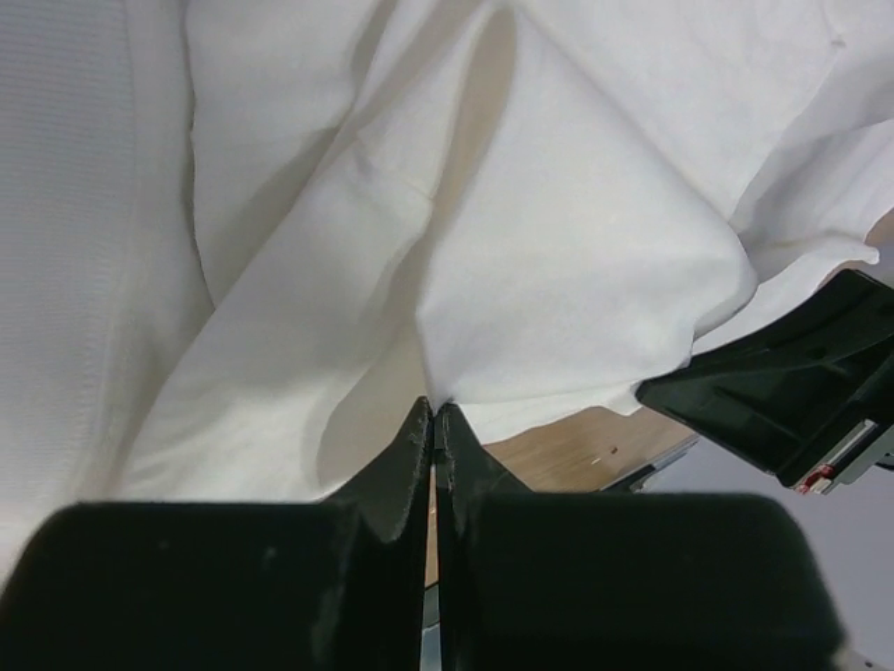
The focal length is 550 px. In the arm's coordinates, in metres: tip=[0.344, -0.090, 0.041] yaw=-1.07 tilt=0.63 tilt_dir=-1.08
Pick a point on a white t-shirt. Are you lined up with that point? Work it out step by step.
White t-shirt: at (559, 266)
Spot straight below the gripper: (397, 361)
Offset right in the picture ≈ 0.059 m
Offset up in the picture ≈ 0.008 m
Picture right, in the arm's axes = (cos(yaw), sin(yaw)) = (cos(-1.07), sin(-1.07)) = (0.480, -0.877)
Picture up, in the arm's axes = (-sin(yaw), cos(yaw)) = (0.877, 0.480)
Move = offset right * picture right + offset up * picture up = 0.059 * (0.480, -0.877) + 0.008 * (0.877, 0.480) = (0.035, -0.048) m
Target = tip + move = (0.344, -0.090) + (0.035, -0.048) = (0.379, -0.138) m
Distance to move = sqrt(0.035^2 + (-0.048)^2) = 0.059 m
Lined up (within 0.02 m)? 0.059 >= 0.02, so no
